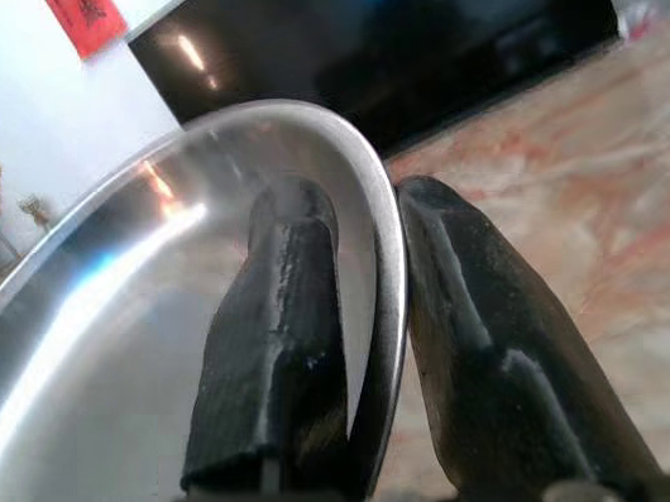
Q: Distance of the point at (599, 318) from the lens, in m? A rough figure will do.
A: 0.30 m
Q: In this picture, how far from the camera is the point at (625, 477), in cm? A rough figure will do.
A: 6 cm
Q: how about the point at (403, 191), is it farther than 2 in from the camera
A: Yes
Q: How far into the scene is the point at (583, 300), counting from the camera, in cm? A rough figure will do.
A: 33 cm
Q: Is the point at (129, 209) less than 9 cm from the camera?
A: No
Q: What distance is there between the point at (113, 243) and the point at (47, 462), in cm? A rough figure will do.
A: 8 cm
